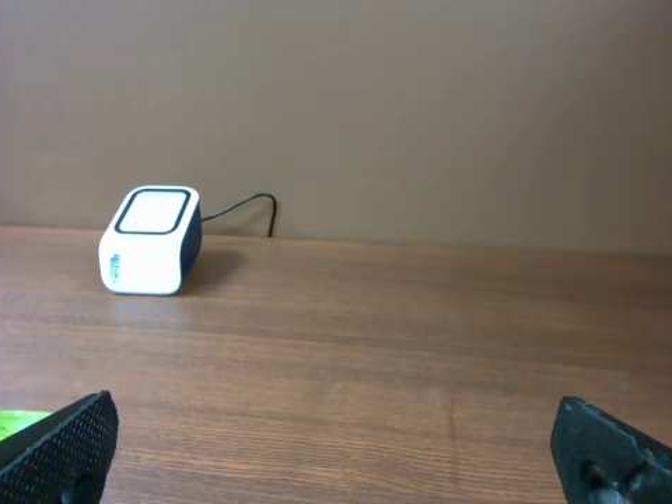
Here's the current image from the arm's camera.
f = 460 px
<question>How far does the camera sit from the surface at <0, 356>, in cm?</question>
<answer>39.6 cm</answer>
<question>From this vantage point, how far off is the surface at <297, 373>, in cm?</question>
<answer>38.4 cm</answer>
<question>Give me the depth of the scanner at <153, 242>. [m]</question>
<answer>0.475 m</answer>
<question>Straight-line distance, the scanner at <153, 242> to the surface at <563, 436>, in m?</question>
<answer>0.453 m</answer>
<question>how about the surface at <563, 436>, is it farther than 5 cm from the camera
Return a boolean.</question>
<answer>True</answer>
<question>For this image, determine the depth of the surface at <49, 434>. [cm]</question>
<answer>7.3 cm</answer>
